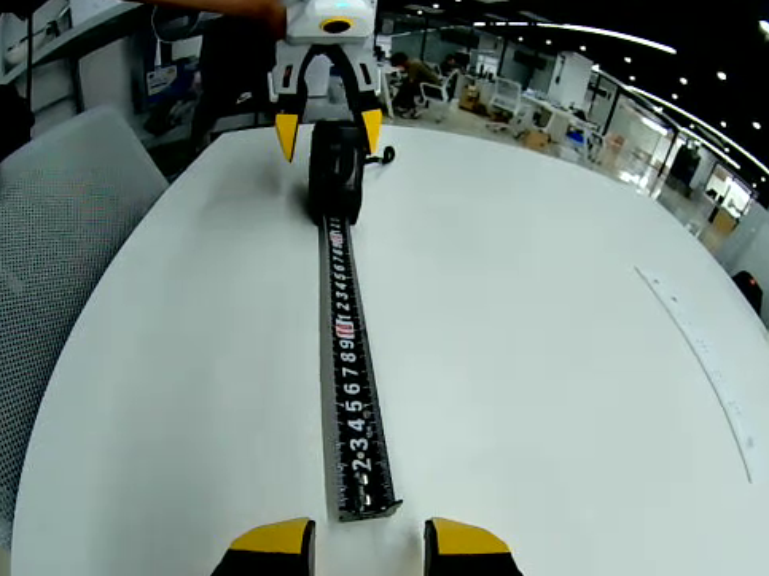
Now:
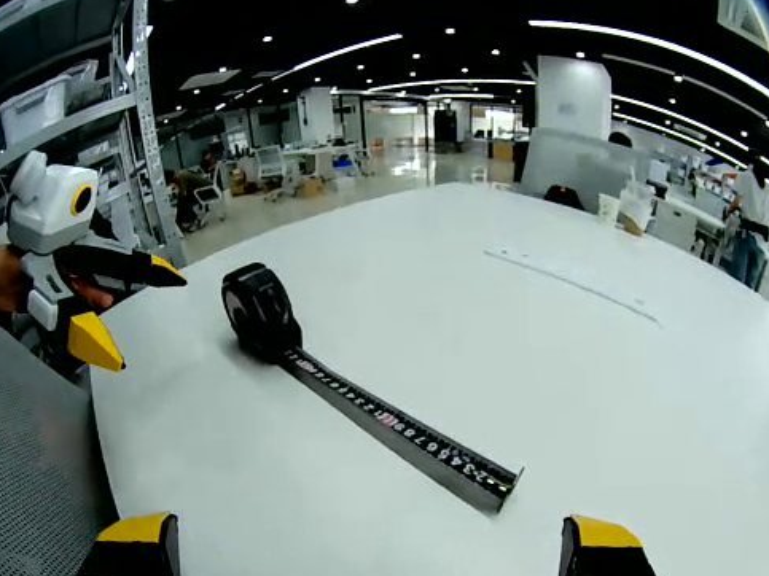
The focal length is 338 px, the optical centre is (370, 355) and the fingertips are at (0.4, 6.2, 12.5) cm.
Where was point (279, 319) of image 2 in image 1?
[344, 179]
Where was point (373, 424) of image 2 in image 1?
[329, 324]
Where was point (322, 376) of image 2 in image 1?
[338, 254]
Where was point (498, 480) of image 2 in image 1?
[369, 488]
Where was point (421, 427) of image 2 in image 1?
[365, 361]
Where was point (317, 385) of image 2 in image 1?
[326, 260]
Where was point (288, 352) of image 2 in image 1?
[334, 219]
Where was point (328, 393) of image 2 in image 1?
[326, 272]
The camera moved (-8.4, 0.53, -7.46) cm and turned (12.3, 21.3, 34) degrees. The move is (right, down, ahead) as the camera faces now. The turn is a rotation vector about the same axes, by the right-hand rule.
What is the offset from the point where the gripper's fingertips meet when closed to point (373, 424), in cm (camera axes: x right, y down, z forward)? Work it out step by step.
Match in image 1: (329, 324)
Lens distortion: small
Corrected for the turn = (329, 324) rotated by (-12.3, -21.3, -34) degrees = (205, 467)
Shift in x = 205 - 373 = -168 px
Pixels from centre = 205 - 370 = -165 px
Depth = (focal length * move right - pixels from centre * move ahead) / shift = (338 * (-8.4) - (-165) * (-7.46)) / (-168) = (-2839.2 - 1230.9) / (-168) = -4070.1 / (-168) = 24.2 cm
Right of the camera = (x - centre x) * depth / focal length = (373 - 370) * 24.2 / 338 = 0.2 cm
Down from the camera = (y - centre y) * depth / focal length = (424 - 355) * 24.2 / 338 = 4.9 cm
Offset = (right, down, depth) - fingertips = (0.2, 4.9, 24.2) - (0.4, 6.2, 12.5) = (-0.2, -1.3, 11.7) cm
Between the fingers? no
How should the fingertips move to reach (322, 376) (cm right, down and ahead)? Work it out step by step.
Match in image 1: (338, 254)
Lens distortion: small
Corrected for the turn = (338, 254) rotated by (-12.3, -21.3, -34) degrees = (173, 395)
Shift in x = 173 - 322 = -149 px
Pixels from centre = 173 - 370 = -197 px
Depth = (focal length * move right - pixels from centre * move ahead) / shift = (338 * (-8.4) - (-197) * (-7.46)) / (-149) = (-2839.2 - 1469.62) / (-149) = -4308.82 / (-149) = 28.9 cm
Right of the camera = (x - centre x) * depth / focal length = (322 - 370) * 28.9 / 338 = -4.1 cm
Down from the camera = (y - centre y) * depth / focal length = (376 - 355) * 28.9 / 338 = 1.8 cm
Offset = (right, down, depth) - fingertips = (-4.1, 1.8, 28.9) - (0.4, 6.2, 12.5) = (-4.5, -4.4, 16.4) cm
Between the fingers? no
